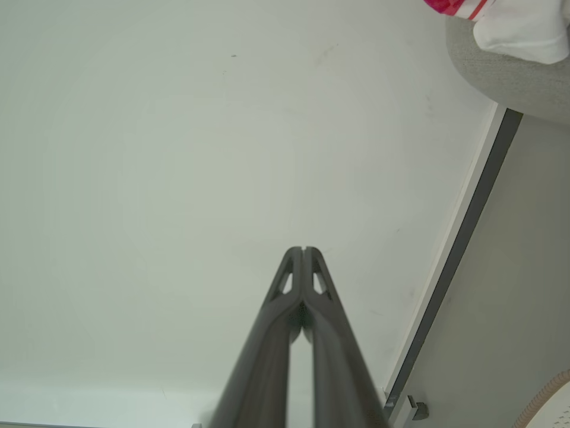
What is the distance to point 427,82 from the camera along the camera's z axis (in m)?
0.546

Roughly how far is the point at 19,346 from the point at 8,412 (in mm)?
414

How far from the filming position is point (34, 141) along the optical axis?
609 millimetres

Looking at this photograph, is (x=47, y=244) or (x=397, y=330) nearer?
(x=47, y=244)

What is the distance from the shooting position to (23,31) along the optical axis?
526mm

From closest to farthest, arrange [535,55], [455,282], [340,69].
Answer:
[535,55] → [340,69] → [455,282]

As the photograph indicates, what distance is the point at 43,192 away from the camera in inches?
25.80

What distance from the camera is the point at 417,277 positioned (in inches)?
28.91

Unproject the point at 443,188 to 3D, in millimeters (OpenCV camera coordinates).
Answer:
(356, -59, 632)

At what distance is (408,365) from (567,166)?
2.311 feet

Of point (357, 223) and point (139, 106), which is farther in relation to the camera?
point (357, 223)

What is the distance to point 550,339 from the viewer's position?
44.9cm

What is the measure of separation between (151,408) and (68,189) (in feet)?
2.658

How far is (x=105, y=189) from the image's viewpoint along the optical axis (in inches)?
25.63

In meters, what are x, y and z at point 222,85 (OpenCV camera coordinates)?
(-0.115, -0.236, 0.559)

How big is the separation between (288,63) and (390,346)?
808 mm

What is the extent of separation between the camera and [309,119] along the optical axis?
580mm

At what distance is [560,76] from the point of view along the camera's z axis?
0.606ft

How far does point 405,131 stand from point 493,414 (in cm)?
63.7

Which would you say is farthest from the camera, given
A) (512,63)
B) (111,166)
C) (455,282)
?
(455,282)

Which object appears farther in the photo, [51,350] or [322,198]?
[51,350]

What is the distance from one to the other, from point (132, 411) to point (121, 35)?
3.744ft

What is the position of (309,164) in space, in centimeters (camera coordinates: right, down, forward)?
(4.9, -10.4, 61.6)
